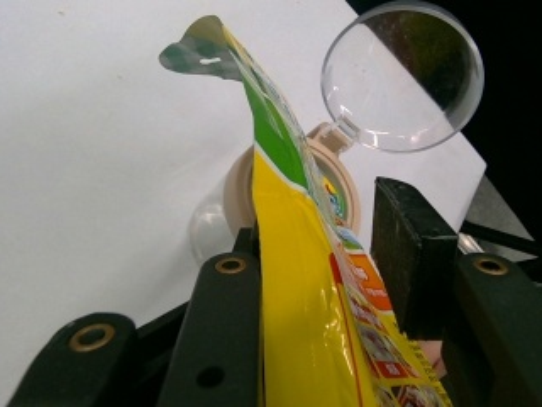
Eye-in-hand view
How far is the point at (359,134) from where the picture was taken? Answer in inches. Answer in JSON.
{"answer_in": 8.2}
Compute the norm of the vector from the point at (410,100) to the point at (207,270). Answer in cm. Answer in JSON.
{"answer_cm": 15.8}
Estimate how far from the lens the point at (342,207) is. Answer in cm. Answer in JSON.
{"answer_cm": 21.6}
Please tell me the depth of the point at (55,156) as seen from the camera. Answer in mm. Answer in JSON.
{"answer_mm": 239}
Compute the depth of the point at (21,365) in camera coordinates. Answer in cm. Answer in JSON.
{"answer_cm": 20.1}
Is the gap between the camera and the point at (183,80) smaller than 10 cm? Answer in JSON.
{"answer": false}
